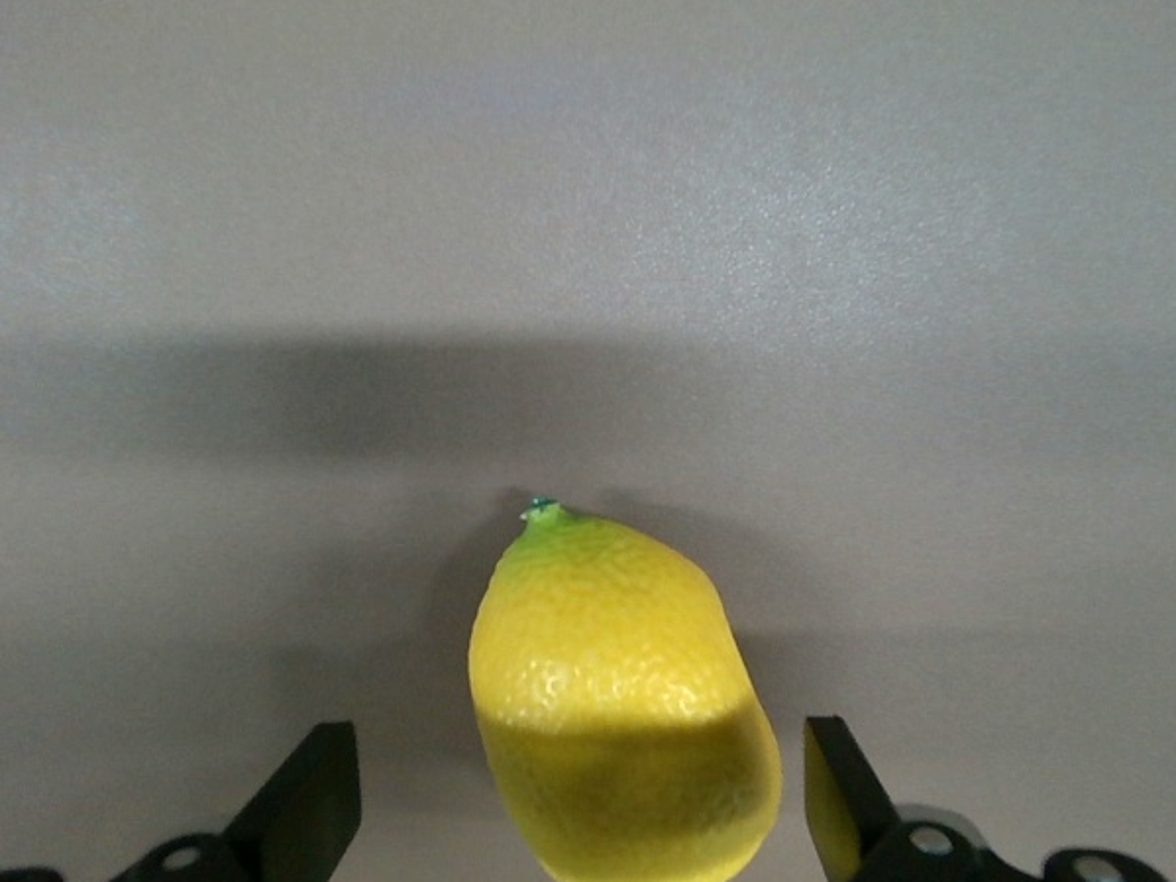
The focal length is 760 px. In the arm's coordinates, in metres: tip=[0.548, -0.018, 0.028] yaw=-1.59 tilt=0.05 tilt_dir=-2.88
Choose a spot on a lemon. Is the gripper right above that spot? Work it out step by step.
Lemon: pixel (611, 668)
Spot straight below the gripper: (582, 729)
Error right in the image ≈ 0.007 m
Error up in the image ≈ 0.024 m
Image right, in the arm's axes = (cos(yaw), sin(yaw)) = (cos(-1.59), sin(-1.59)) = (-0.019, -1.000)
Image up, in the arm's axes = (-sin(yaw), cos(yaw)) = (1.000, -0.019)
Move = error right * image right + error up * image up = 0.007 * (-0.019, -1.000) + 0.024 * (1.000, -0.019) = (0.024, -0.007) m
New position = tip + move = (0.548, -0.018) + (0.024, -0.007) = (0.572, -0.025) m
Distance to move = sqrt(0.024^2 + (-0.007)^2) = 0.025 m
Lined up (within 0.02 m)? 0.025 >= 0.02, so no
